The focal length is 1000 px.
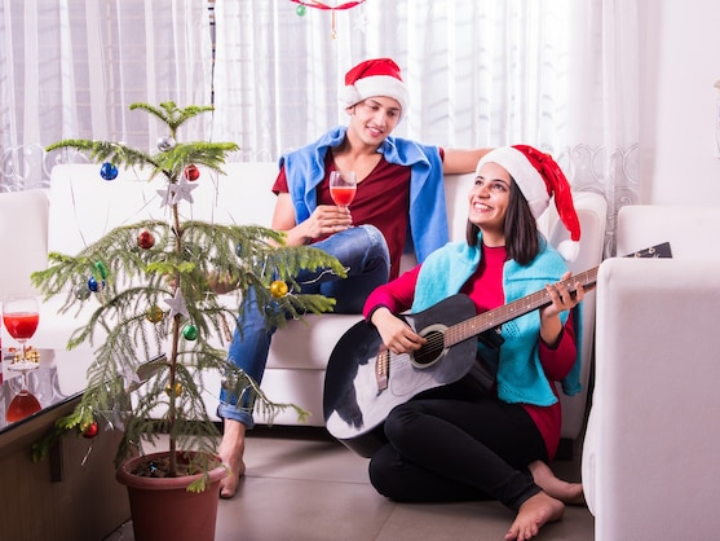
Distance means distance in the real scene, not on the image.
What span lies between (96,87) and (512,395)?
2.40 m

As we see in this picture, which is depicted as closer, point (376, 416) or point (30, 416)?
point (30, 416)

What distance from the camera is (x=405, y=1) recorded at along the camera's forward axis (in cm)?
377

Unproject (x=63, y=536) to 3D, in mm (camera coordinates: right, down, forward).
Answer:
(-624, 560, 2113)

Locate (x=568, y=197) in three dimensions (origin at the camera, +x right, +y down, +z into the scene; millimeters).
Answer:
(553, -194, 2661)

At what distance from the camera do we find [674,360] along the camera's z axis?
167 cm

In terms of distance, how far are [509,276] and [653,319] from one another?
0.94 m

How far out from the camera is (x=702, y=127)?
3550 millimetres

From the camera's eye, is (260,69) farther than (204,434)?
Yes

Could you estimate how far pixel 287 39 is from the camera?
3.91 m

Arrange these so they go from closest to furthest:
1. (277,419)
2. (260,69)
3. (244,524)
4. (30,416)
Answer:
(30,416), (244,524), (277,419), (260,69)

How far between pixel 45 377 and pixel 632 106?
225 cm

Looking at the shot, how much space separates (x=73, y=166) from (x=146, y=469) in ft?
6.21

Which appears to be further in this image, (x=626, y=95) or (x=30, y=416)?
(x=626, y=95)

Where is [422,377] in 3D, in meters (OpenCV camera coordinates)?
(0.16, 0.27, 2.52)

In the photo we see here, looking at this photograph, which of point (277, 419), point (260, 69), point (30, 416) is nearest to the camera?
point (30, 416)

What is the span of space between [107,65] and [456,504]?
252 cm

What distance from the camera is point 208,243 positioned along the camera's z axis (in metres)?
2.03

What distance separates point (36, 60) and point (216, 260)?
2528 mm

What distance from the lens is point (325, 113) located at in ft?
12.8

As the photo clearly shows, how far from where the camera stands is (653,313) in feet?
5.44

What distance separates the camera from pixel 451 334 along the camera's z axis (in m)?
2.49

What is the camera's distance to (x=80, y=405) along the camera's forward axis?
1948mm
